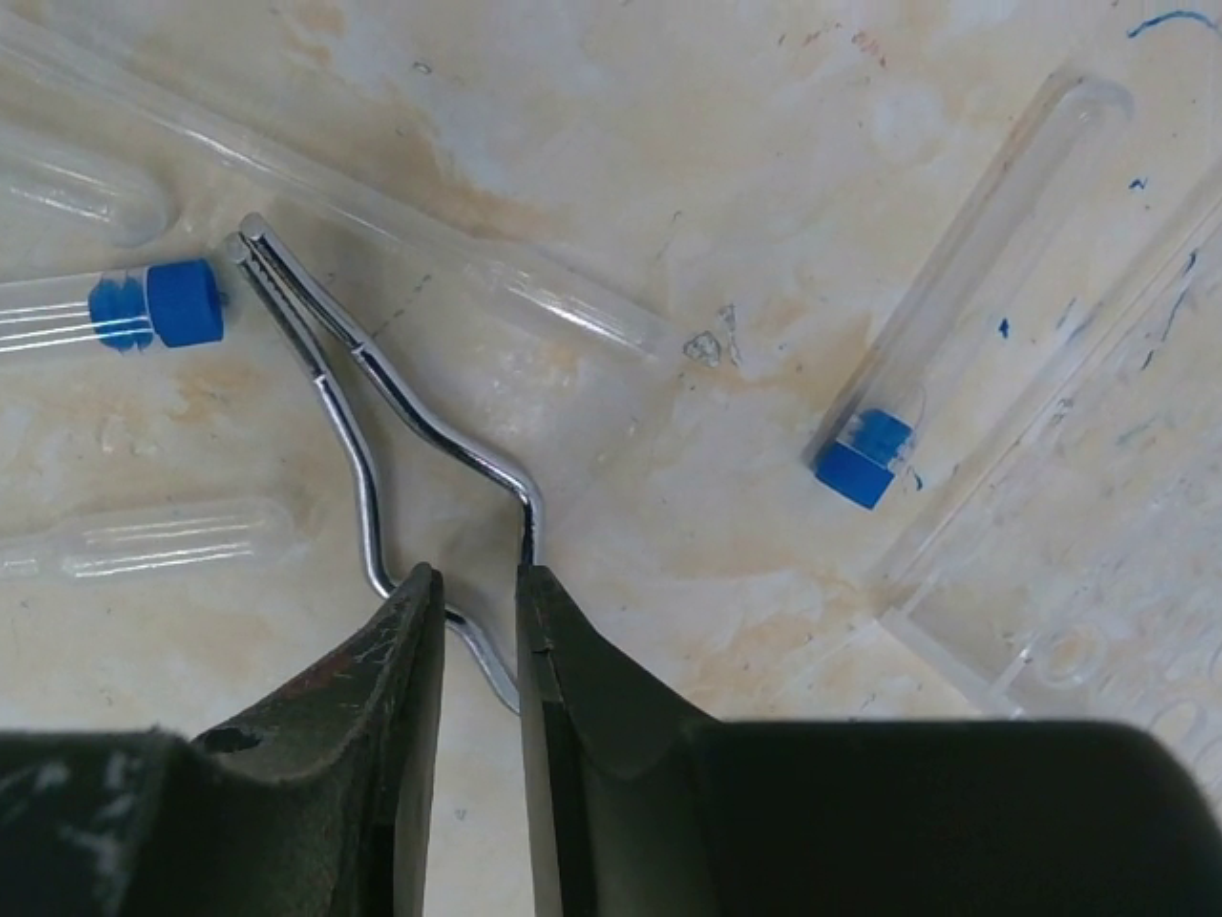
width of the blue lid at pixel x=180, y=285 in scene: 1.0 cm
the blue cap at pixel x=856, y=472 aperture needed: 1.2 cm
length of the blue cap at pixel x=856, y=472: 1.7 cm
